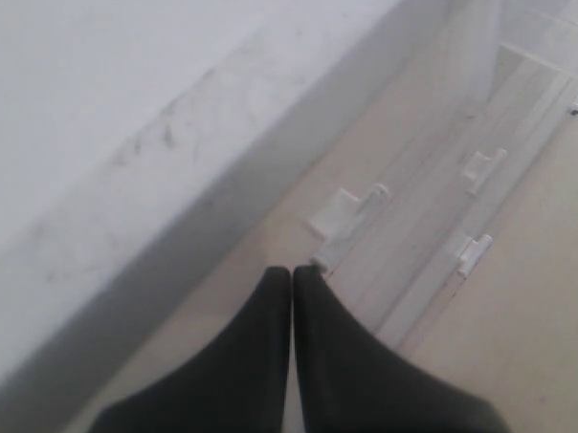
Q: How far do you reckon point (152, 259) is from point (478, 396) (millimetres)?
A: approx. 251 millimetres
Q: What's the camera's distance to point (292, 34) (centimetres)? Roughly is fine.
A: approx. 9 centimetres
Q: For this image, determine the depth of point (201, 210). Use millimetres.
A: approx. 78 millimetres
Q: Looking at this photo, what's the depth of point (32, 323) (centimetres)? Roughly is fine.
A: approx. 7 centimetres
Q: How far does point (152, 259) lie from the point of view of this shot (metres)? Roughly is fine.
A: approx. 0.08 metres
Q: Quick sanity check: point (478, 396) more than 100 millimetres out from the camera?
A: yes
